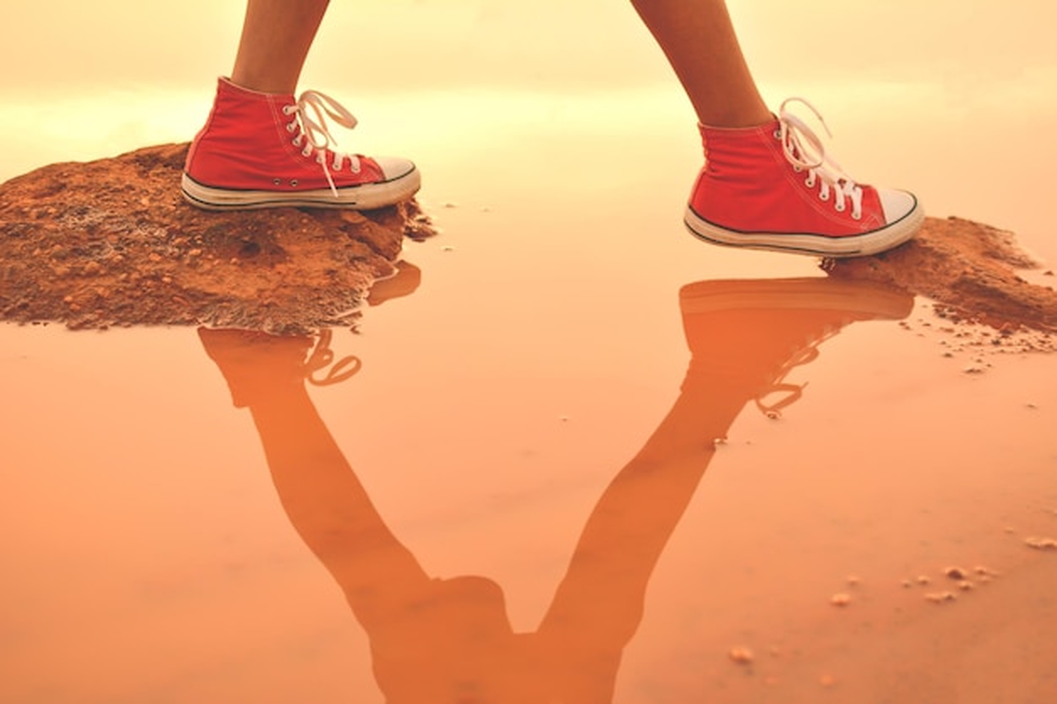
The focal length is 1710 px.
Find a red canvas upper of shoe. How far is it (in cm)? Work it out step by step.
Location: (264, 147)
Edge pixels: (201, 130), (384, 179)
Size in the image = sqrt((384 - 201)**2 + (179 - 130)**2) = 189 px
True size ~ 20.9 cm
Depth = focal length * true size / size in the image = 1710 * 20.9 / 189 = 189.1 cm
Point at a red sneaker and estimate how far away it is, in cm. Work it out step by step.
Location: (792, 194)
Edge pixels: (701, 171), (917, 228)
Size in the image = sqrt((917 - 701)**2 + (228 - 171)**2) = 223 px
True size ~ 24.8 cm
Depth = focal length * true size / size in the image = 1710 * 24.8 / 223 = 190.2 cm
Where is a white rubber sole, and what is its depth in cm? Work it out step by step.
Location: (304, 196)
Edge pixels: (184, 198), (417, 191)
Size in the image = sqrt((417 - 184)**2 + (198 - 191)**2) = 233 px
True size ~ 26.6 cm
Depth = focal length * true size / size in the image = 1710 * 26.6 / 233 = 195.2 cm
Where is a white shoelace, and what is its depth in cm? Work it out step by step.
Location: (816, 159)
Edge pixels: (780, 107), (858, 218)
Size in the image = sqrt((858 - 780)**2 + (218 - 107)**2) = 136 px
True size ~ 15.2 cm
Depth = focal length * true size / size in the image = 1710 * 15.2 / 136 = 191.1 cm
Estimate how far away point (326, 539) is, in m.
1.404
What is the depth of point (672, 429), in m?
1.554
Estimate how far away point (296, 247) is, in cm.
189.4
